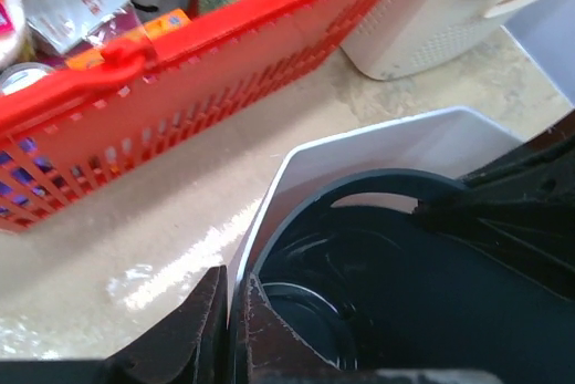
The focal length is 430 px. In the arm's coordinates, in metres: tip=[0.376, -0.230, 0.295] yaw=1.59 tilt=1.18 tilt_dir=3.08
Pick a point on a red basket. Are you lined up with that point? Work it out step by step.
Red basket: at (8, 162)
Spot straight below the gripper: (183, 327)
Offset right in the picture ≈ -0.115 m
Offset up in the picture ≈ 0.080 m
Picture right, in the arm's axes = (cos(yaw), sin(yaw)) = (cos(1.59), sin(1.59)) = (-0.019, 1.000)
Picture up, in the arm's axes = (-sin(yaw), cos(yaw)) = (-1.000, -0.019)
Move = offset right × picture right + offset up × picture up = -0.115 × (-0.019, 1.000) + 0.080 × (-1.000, -0.019) = (-0.078, -0.117) m
Goal = tip + move = (0.376, -0.230) + (-0.078, -0.117) = (0.298, -0.347) m
Length of the move = √((-0.078)² + (-0.117)²) = 0.141 m
Lined up (within 0.02 m)? 0.141 ≥ 0.02, so no
